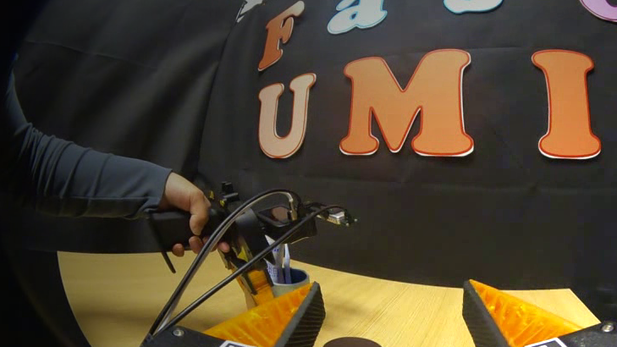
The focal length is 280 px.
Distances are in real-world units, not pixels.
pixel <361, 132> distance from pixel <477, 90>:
318 mm
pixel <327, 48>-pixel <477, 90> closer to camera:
pixel <477, 90>
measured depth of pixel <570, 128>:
354 mm
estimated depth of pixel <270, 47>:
1027 mm
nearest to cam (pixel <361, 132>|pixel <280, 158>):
pixel <361, 132>
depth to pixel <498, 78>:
458 mm
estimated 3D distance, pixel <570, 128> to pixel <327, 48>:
749 mm
